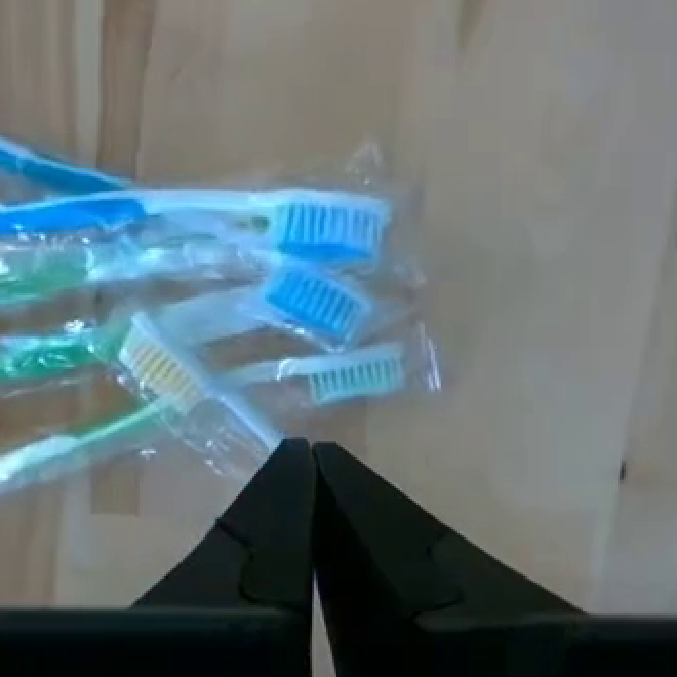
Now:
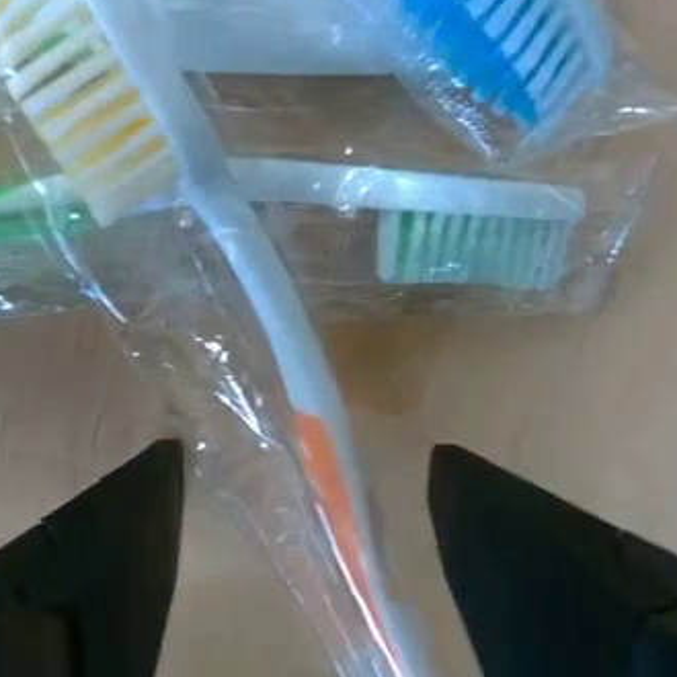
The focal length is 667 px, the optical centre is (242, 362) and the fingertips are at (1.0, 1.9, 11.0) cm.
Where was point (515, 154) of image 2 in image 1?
[343, 346]
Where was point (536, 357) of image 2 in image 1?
[420, 416]
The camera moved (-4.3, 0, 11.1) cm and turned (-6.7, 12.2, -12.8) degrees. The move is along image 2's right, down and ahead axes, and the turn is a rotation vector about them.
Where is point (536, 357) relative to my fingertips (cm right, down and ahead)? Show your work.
In image 1: (420, 416)
Lens distortion: small
Without the rotation = (420, 416) rotated by (6.7, -12.2, 12.8) degrees = (267, 359)
Shift in x = 267 − 536 = -269 px
Pixels from centre = 267 − 242 = 25 px
Depth = (focal length × move right − pixels from centre × move ahead) / shift = (667 × (-4.3) − 25 × 11.1) / (-269) = (-2868.1 − 277.5) / (-269) = -3145.6 / (-269) = 11.7 cm
Right of the camera = (x − centre x) × depth / focal length = (536 − 242) × 11.7 / 667 = 5.2 cm
Down from the camera = (y − centre y) × depth / focal length = (357 − 362) × 11.7 / 667 = -0.1 cm
Offset = (right, down, depth) − fingertips = (5.2, -0.1, 11.7) − (1.0, 1.9, 11.0) = (4.2, -2.0, 0.7) cm
Between the fingers? maybe
